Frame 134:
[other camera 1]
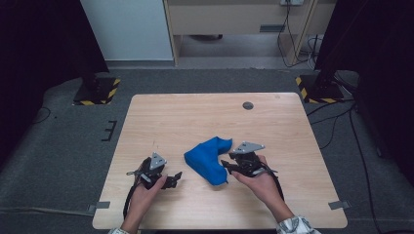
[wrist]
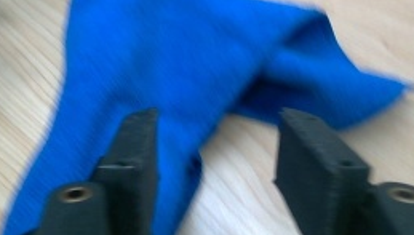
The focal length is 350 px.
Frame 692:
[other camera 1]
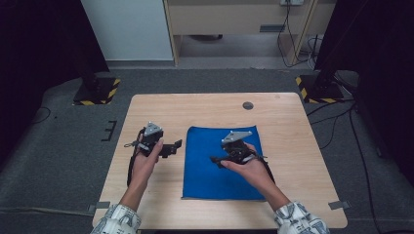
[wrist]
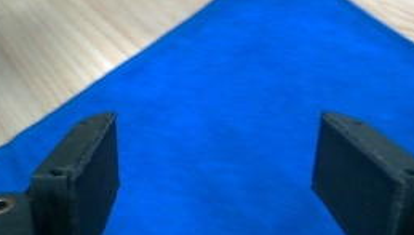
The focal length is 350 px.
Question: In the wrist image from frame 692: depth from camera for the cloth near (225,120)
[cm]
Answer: 20.1 cm

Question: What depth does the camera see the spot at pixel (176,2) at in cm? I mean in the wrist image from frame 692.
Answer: 26.2 cm

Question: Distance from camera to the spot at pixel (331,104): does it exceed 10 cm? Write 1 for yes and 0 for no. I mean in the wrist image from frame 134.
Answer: 1

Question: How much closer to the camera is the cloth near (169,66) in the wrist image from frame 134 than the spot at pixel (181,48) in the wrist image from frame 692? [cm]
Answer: 3.7 cm

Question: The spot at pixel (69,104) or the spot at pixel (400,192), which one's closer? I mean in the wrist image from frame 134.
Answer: The spot at pixel (400,192)

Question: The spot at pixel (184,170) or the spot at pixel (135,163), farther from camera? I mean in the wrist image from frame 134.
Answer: The spot at pixel (184,170)

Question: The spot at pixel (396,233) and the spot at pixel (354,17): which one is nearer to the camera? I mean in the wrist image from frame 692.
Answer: The spot at pixel (396,233)

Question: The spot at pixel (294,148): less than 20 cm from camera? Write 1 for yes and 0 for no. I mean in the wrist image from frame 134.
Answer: 1

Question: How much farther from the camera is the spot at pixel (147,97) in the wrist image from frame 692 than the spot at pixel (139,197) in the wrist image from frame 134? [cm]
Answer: 14.3 cm

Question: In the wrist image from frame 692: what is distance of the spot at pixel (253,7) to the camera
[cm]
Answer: 24.8 cm

